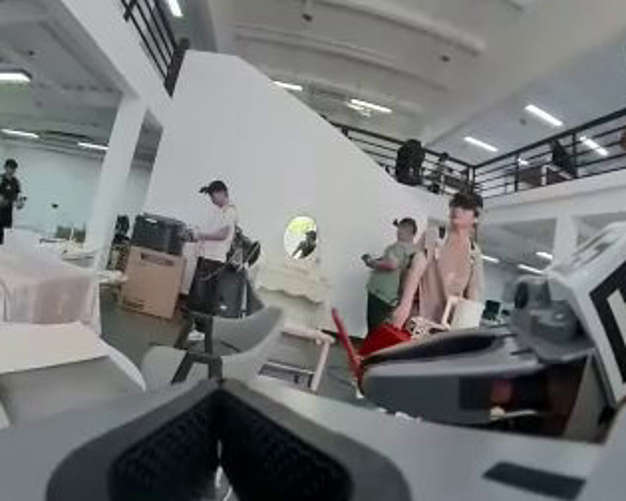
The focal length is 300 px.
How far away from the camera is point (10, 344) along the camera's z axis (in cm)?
33.9

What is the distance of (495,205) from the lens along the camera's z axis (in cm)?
555.8

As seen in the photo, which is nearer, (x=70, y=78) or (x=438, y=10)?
(x=70, y=78)

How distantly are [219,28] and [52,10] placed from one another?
4.55 m

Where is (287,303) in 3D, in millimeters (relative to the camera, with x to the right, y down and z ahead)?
(-318, 683, 3886)

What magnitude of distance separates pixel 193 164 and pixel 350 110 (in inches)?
236.66

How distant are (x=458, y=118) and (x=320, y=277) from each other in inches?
230.13

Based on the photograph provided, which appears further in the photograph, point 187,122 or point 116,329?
point 187,122

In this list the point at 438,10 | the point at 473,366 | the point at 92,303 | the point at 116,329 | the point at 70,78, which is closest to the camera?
the point at 473,366

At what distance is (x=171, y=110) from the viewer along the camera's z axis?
11.789 feet

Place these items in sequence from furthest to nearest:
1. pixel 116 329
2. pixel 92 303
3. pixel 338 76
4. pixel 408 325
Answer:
pixel 338 76 > pixel 116 329 > pixel 408 325 > pixel 92 303

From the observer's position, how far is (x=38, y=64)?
2.17 meters

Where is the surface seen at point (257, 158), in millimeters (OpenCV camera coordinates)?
(-706, -1244, 3865)

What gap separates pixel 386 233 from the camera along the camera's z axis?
173.00 inches

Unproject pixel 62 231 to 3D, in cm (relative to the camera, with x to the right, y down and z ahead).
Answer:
(-413.6, -28.6, 384.7)

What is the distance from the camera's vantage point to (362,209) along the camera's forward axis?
14.059ft

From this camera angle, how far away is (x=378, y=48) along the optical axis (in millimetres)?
6164

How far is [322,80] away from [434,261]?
23.136ft

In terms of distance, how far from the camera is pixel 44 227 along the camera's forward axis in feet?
12.36

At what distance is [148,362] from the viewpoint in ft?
3.33

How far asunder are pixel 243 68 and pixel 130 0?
1877 millimetres

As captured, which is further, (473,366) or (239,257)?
(239,257)

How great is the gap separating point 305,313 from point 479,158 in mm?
7858
